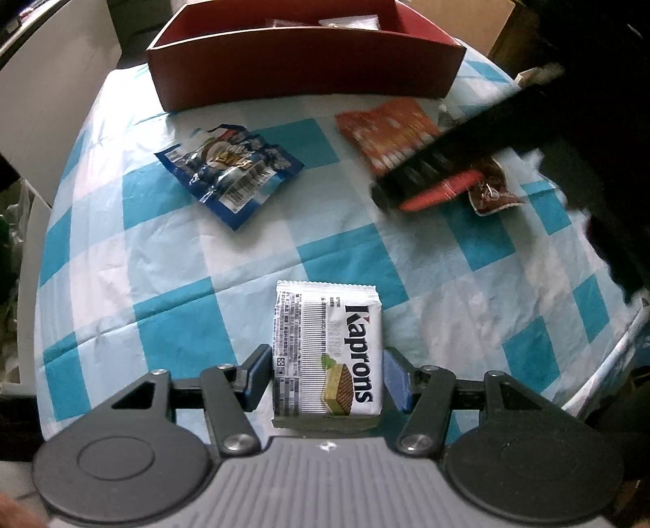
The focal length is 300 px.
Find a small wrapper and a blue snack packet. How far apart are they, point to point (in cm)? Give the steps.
Small wrapper: pixel (328, 376), depth ~ 13.3 cm
Blue snack packet: pixel (226, 165), depth ~ 18.3 cm
Difference across the image ~ 13.8 cm
Depth difference = 18.3 - 13.3 = 5.0 cm
Distance = sqrt(difference across the image**2 + depth difference**2) = sqrt(13.8**2 + 5.0**2) = 14.7 cm
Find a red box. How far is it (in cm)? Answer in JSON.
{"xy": [215, 52], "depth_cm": 17.3}
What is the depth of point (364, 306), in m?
0.14
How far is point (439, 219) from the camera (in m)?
0.21
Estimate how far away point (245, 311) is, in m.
0.17
